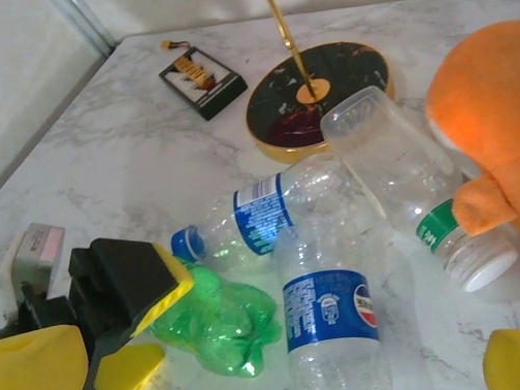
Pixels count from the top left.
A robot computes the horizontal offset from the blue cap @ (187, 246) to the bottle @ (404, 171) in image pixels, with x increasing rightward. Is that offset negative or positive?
Positive
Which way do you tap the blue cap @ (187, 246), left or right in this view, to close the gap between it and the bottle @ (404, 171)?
Right
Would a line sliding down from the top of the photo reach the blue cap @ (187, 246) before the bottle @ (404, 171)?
No
